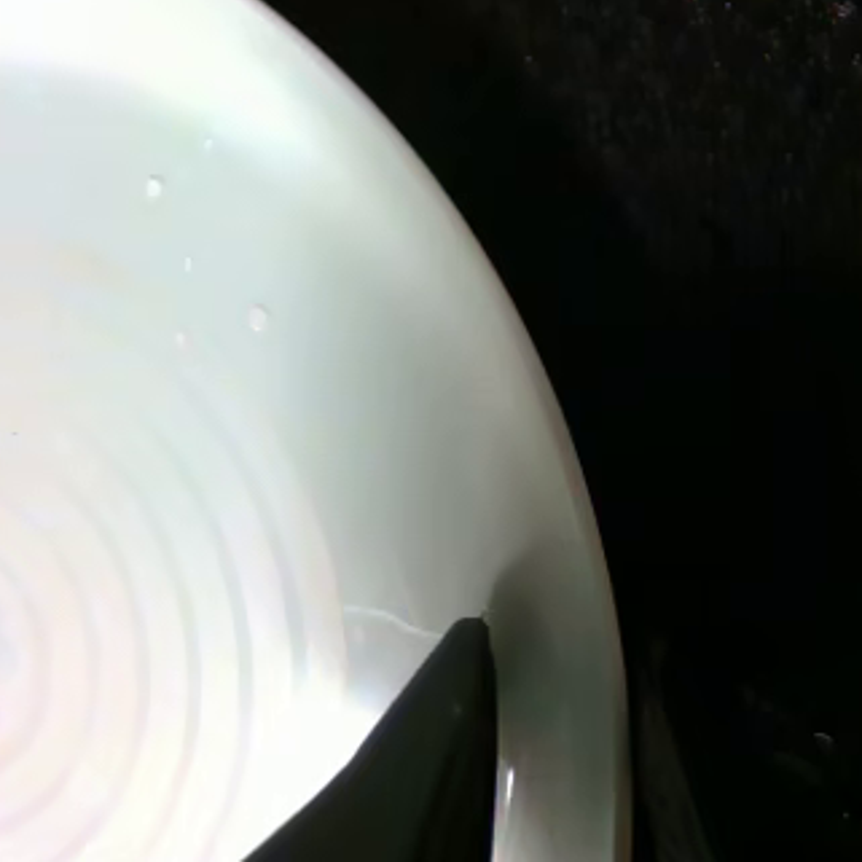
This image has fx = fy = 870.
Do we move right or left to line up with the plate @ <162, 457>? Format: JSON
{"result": "left"}
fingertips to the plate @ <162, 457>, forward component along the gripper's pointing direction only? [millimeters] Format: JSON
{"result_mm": 19}
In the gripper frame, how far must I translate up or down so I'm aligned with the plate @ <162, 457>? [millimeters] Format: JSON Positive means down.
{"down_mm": -19}
